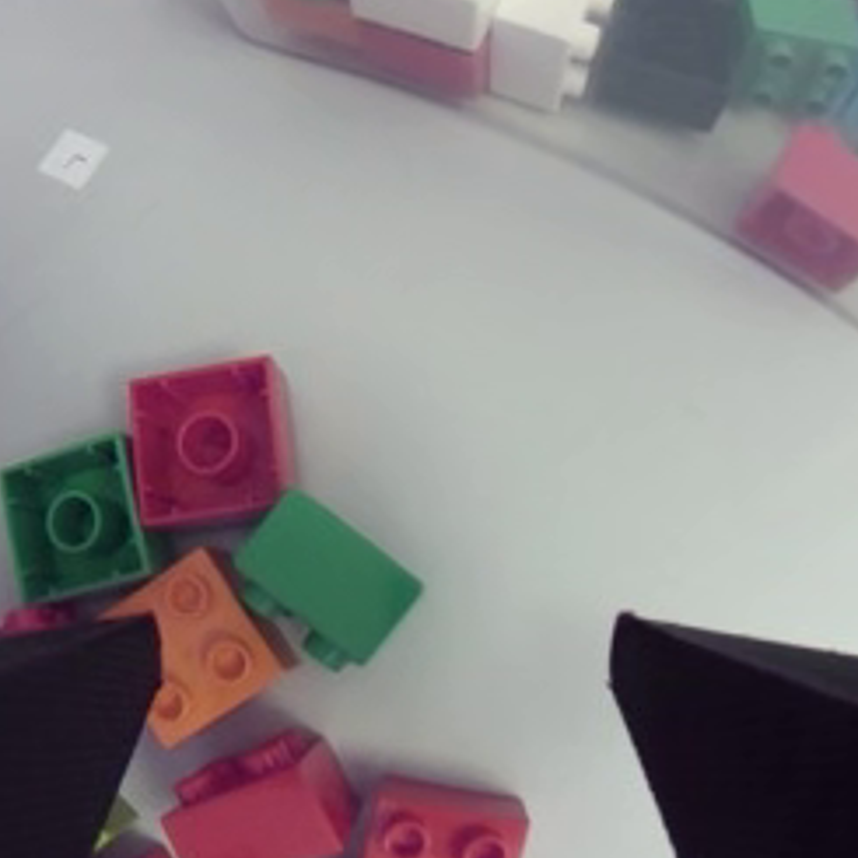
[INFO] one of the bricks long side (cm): 3
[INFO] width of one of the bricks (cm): 2
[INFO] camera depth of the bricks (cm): 15
